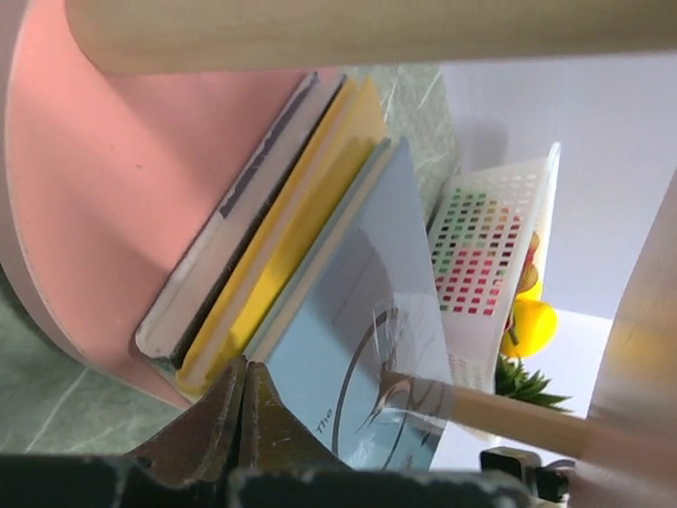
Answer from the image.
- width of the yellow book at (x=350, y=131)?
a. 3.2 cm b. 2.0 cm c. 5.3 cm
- b
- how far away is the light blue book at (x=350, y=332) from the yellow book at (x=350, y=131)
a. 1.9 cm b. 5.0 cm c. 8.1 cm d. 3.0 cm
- c
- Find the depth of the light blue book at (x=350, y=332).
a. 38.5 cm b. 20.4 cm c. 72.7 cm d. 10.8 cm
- b
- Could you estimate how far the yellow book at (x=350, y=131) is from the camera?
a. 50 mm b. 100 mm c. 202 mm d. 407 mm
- c
